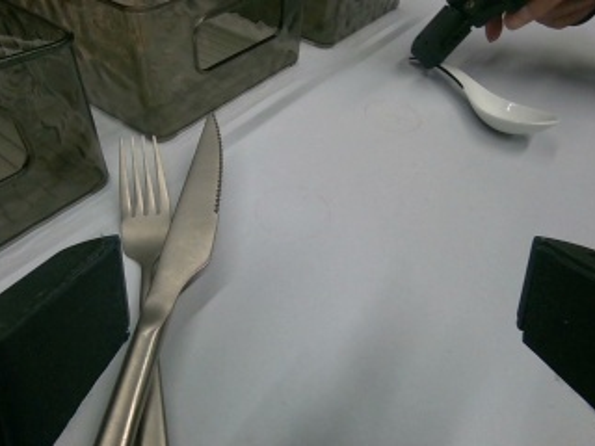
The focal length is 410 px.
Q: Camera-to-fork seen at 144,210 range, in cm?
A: Around 19.9 cm.
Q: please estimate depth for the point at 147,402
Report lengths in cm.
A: It's roughly 13.9 cm from the lens.
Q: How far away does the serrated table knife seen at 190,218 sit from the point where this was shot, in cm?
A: 18.0 cm, roughly.
